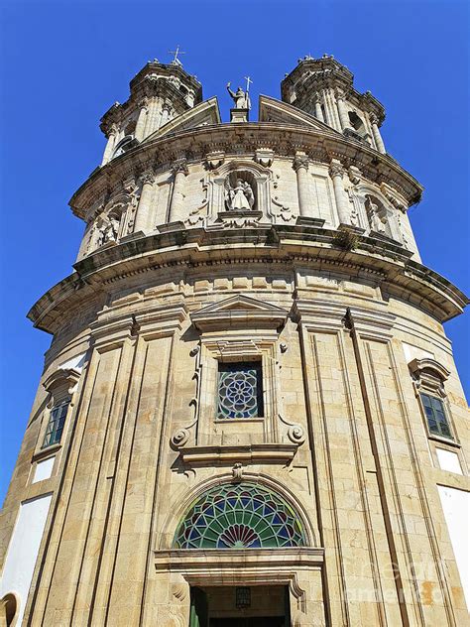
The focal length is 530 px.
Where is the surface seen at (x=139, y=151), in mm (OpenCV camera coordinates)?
(-3369, -5708, 18594)

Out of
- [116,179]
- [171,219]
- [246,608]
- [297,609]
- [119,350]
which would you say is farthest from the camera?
[116,179]

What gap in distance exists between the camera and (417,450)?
1147cm

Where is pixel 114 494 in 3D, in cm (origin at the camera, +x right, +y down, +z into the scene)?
(-248, 373, 1088)

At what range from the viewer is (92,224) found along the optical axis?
1969 centimetres

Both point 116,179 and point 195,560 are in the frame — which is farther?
point 116,179

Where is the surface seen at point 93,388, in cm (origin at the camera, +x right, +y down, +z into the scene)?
(-351, 186, 1313)

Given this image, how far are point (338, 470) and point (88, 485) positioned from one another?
531 centimetres

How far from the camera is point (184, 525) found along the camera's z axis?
412 inches

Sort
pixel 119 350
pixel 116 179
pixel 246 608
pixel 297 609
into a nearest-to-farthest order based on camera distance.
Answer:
1. pixel 297 609
2. pixel 246 608
3. pixel 119 350
4. pixel 116 179

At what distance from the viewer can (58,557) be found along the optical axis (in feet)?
34.9

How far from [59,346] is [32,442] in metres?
2.98

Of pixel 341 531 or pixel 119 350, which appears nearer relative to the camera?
pixel 341 531

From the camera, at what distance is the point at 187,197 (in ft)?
55.7

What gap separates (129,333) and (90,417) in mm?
2261

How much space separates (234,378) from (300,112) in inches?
497

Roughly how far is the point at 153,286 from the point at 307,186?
20.1ft

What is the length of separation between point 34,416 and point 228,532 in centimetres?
758

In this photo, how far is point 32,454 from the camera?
13781 millimetres

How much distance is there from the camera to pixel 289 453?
10922 mm

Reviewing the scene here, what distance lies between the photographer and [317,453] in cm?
1094

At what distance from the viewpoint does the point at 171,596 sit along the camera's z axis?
9555 mm

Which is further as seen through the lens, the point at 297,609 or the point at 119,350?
the point at 119,350
